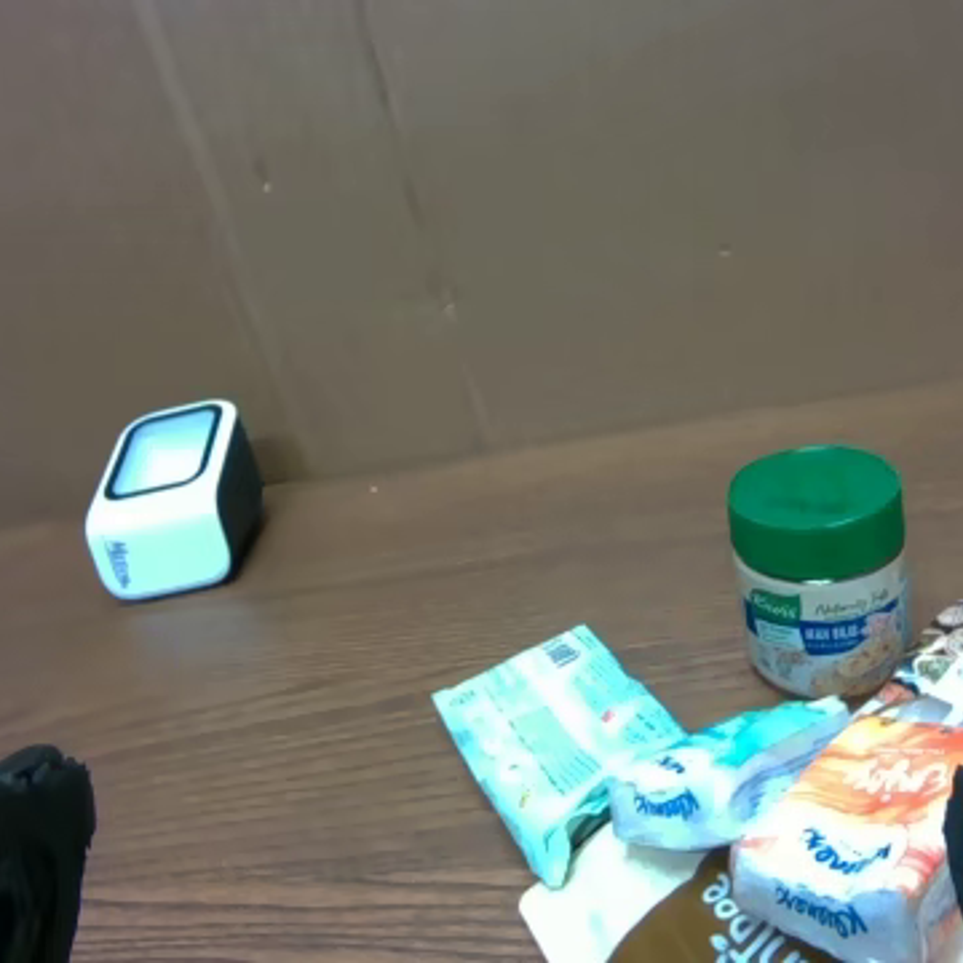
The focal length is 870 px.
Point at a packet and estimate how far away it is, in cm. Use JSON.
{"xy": [552, 718], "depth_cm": 34.2}
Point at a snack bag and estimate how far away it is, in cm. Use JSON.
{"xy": [843, 881], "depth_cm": 20.6}
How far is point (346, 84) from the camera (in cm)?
55.2
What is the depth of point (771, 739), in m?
0.265
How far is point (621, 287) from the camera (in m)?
0.586
